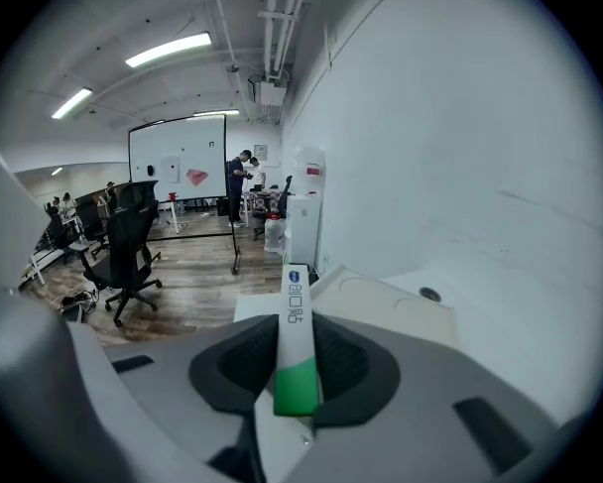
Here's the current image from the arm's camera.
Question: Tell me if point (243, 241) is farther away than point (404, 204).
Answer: Yes.

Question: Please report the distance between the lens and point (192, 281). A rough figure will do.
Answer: 133 cm.

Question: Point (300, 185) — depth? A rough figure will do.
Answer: 129 cm.

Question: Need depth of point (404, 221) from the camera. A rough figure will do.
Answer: 49 cm.

